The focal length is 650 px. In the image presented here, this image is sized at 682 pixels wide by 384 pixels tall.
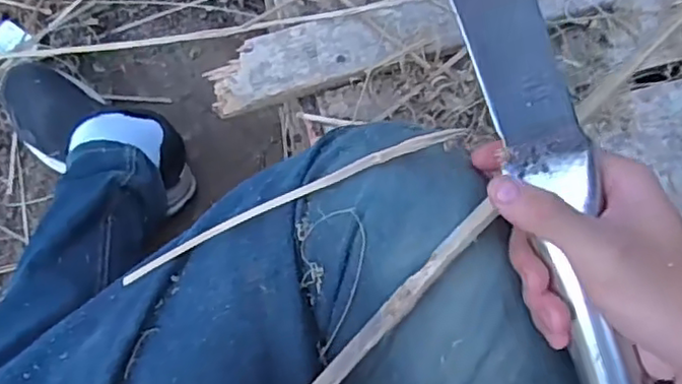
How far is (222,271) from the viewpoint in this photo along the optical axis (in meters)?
0.34

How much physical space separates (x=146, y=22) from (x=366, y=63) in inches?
20.45

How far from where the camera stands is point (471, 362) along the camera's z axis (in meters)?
0.31

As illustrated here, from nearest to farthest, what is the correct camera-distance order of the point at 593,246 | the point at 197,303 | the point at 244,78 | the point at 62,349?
the point at 593,246 → the point at 197,303 → the point at 62,349 → the point at 244,78

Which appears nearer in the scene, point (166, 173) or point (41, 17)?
point (166, 173)

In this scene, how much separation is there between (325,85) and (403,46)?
63 millimetres

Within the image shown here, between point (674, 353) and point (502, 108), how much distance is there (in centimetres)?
12.1

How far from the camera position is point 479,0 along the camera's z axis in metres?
0.28

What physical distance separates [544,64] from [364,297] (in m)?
0.14

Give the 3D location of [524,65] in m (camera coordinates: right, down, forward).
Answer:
(0.082, -0.057, 0.284)

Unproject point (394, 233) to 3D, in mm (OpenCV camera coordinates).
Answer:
(25, 19, 305)

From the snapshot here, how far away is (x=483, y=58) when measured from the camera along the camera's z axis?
0.29 m

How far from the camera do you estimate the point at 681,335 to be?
25.5 cm

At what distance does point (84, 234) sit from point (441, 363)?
0.42 meters

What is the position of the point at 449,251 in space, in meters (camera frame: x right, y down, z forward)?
(0.050, 0.027, 0.299)

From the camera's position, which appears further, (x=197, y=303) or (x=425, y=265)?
(x=197, y=303)

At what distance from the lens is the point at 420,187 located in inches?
11.94

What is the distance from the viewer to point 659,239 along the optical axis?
267 millimetres

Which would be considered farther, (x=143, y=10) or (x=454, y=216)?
(x=143, y=10)

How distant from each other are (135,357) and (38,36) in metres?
0.62

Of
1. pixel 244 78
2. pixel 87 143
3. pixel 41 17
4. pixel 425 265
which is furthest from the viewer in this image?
pixel 41 17

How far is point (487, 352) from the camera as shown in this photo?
0.31 metres

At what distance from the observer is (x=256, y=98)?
1.513 feet
